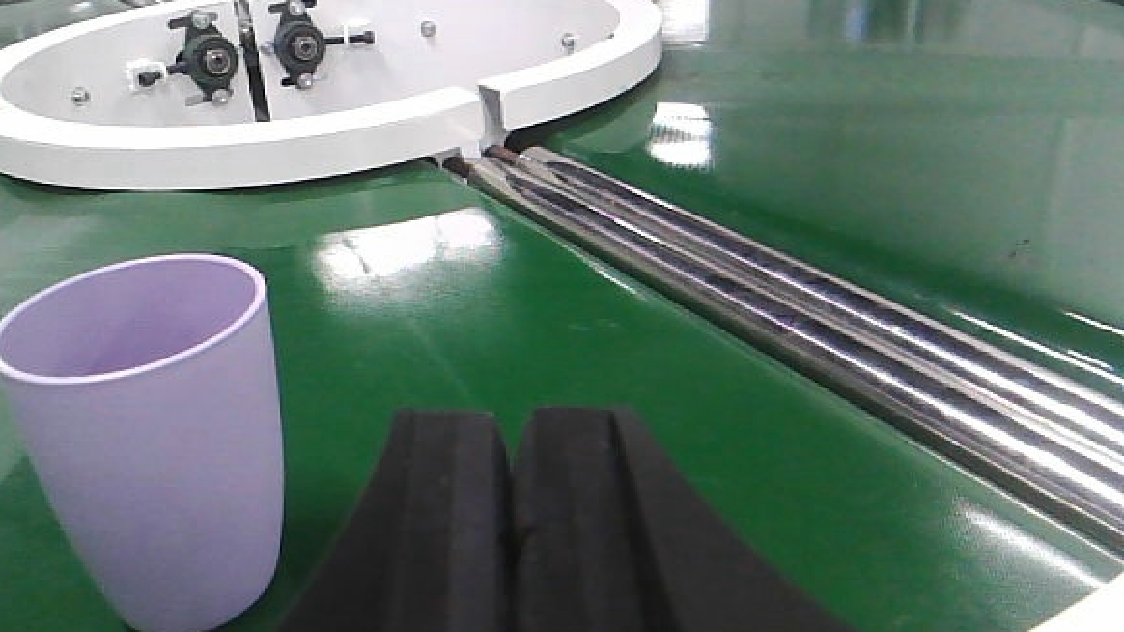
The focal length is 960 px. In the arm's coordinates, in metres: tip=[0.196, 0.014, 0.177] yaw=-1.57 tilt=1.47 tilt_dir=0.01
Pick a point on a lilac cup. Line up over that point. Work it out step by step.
Lilac cup: pixel (145, 435)
Spot straight below the gripper: (504, 464)
Error right in the picture: about -0.105 m
Error up in the picture: about 0.119 m
Picture right, in the arm's axes = (cos(yaw), sin(yaw)) = (cos(-1.57), sin(-1.57)) = (0.001, -1.000)
Picture up, in the arm's axes = (-sin(yaw), cos(yaw)) = (1.000, 0.001)
Move = error right * picture right + error up * picture up = -0.105 * (0.001, -1.000) + 0.119 * (1.000, 0.001) = (0.119, 0.105) m
Goal = tip + move = (0.196, 0.014) + (0.119, 0.105) = (0.315, 0.119) m
Distance to move = sqrt(0.119^2 + 0.105^2) = 0.159 m
Lined up already (within 0.02 m)? 0.159 >= 0.02, so no
